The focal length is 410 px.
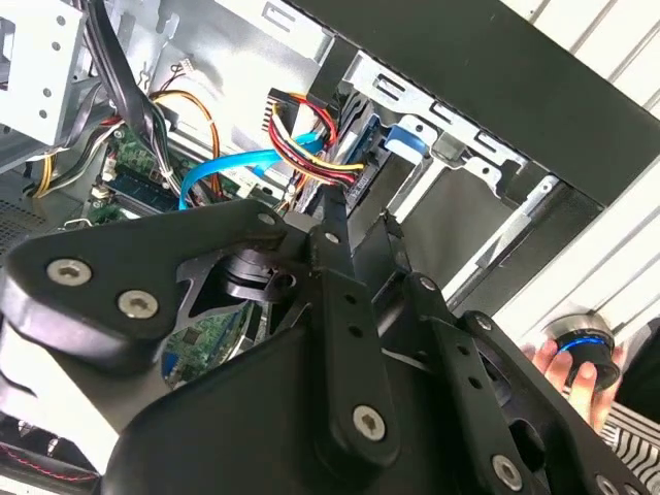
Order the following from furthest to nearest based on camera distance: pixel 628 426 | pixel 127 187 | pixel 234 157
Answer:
1. pixel 628 426
2. pixel 127 187
3. pixel 234 157

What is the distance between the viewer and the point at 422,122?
0.17m

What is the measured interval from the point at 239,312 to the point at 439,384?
1.070 ft

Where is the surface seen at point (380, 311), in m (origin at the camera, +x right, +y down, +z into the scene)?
(0.016, 0.020, 0.126)

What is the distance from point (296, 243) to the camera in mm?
113

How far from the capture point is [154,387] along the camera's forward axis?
0.07 meters

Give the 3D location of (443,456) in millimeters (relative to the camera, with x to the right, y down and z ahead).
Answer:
(20, 37, 71)

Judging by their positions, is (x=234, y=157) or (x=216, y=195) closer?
(x=234, y=157)

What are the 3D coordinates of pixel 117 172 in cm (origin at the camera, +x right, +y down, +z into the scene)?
(-17.2, -5.9, 33.2)

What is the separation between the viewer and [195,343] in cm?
44.1

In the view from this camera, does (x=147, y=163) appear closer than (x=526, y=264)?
No

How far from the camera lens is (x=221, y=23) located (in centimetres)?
29.5

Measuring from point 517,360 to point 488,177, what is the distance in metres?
0.10

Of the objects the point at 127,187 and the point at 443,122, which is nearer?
the point at 443,122

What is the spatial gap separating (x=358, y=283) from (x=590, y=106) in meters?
0.12

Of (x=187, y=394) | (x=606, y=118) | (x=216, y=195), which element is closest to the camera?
(x=187, y=394)

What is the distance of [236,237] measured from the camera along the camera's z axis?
9.7 cm

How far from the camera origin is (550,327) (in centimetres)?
42.1

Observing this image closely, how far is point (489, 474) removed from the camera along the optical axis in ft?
0.21

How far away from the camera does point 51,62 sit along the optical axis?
16.2 cm

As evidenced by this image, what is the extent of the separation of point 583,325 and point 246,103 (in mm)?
384

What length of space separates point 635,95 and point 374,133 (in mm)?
257

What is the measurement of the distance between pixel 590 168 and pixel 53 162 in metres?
0.36
